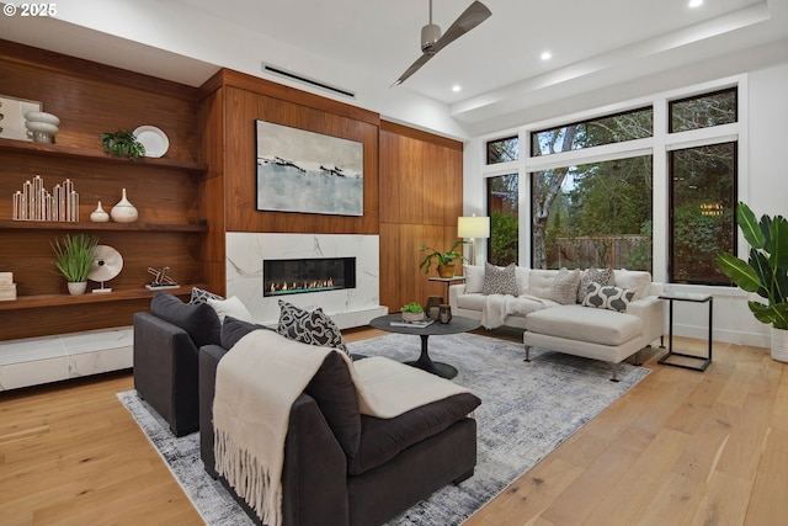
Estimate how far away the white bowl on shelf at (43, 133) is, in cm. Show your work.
Endpoints: (25, 126), (58, 129)
Actual span ≈ 30.1 cm
Span in pixels = √((58 - 25)² + (129 - 126)²) = 33 px
Focal length ≈ 420 px
Depth = focal length · actual span / span in pixels = 420 · 30.1 / 33 = 383.1 cm
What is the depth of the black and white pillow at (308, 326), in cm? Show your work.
Endpoints: (276, 328), (346, 346)
Actual span ≈ 32.9 cm
Span in pixels = √((346 - 276)² + (346 - 328)²) = 72 px
Depth = focal length · actual span / span in pixels = 420 · 32.9 / 72 = 191.9 cm
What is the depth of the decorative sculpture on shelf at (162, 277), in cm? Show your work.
Endpoints: (145, 286), (180, 286)
Actual span ≈ 38.1 cm
Span in pixels = 180 - 145 = 35 px
Depth = focal length · actual span / span in pixels = 420 · 38.1 / 35 = 457.2 cm
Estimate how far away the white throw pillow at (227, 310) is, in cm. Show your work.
Endpoints: (207, 301), (252, 321)
Actual span ≈ 35.1 cm
Span in pixels = √((252 - 207)² + (321 - 301)²) = 49 px
Depth = focal length · actual span / span in pixels = 420 · 35.1 / 49 = 300.9 cm
